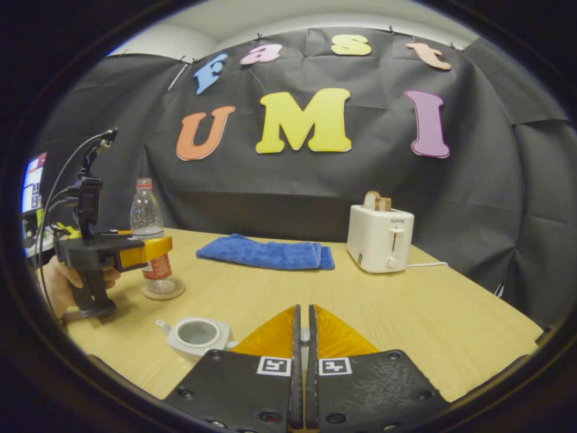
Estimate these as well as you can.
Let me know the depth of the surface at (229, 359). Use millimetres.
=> 62 mm
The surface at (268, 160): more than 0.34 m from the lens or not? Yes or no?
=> yes
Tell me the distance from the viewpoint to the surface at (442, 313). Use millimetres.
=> 213 mm
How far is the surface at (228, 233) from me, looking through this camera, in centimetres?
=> 82.9 cm
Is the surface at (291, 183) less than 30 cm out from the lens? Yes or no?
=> no
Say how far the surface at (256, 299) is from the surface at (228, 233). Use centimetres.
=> 55.6 cm
